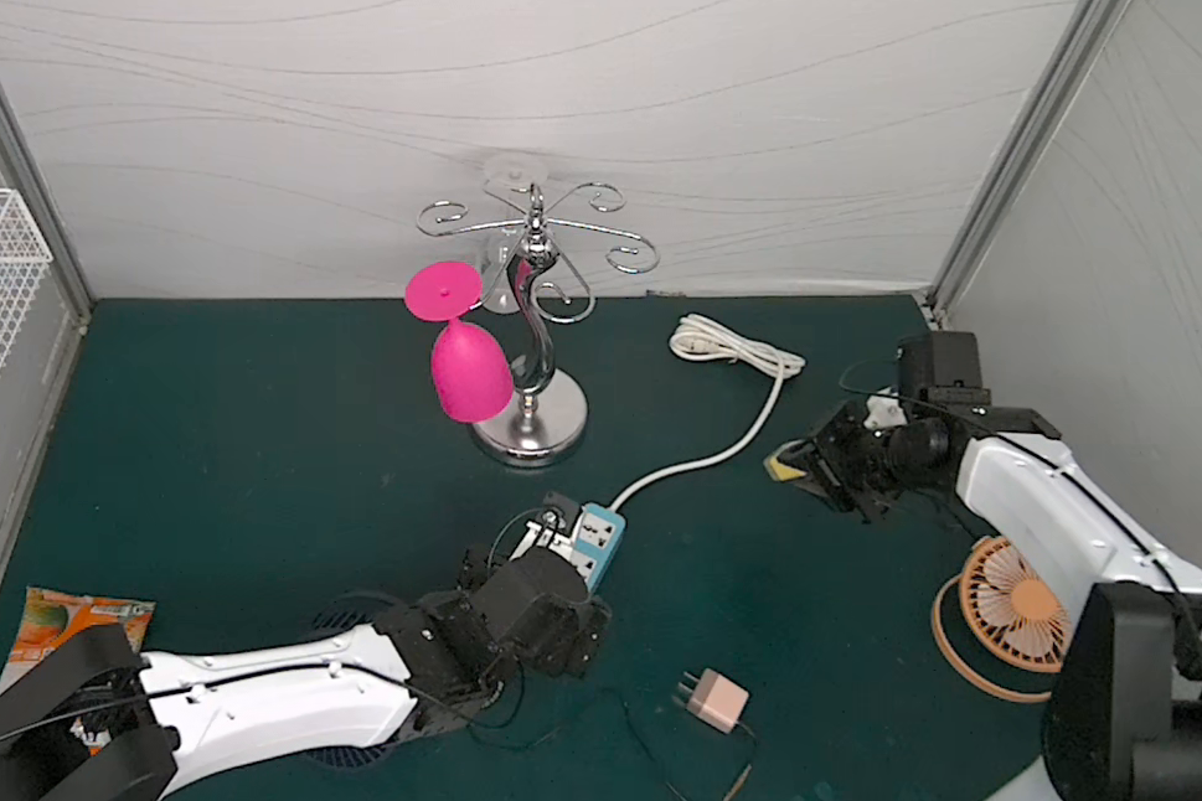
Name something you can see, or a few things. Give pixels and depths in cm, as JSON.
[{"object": "pink USB plug adapter", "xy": [712, 694], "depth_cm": 86.5}, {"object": "white power strip cable", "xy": [694, 337], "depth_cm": 115.9}, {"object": "black blue fan USB cable", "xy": [622, 696], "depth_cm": 88.5}, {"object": "pink plastic wine glass", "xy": [470, 375], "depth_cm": 93.3}, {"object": "chrome glass holder stand", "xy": [534, 279], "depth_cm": 93.5}]
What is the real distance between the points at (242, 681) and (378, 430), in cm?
60.7
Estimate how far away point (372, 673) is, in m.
0.570
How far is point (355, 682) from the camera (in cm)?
55.8
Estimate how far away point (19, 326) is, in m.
0.762
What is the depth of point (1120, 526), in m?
0.540
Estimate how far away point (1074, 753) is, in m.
0.490
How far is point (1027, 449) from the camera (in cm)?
62.7
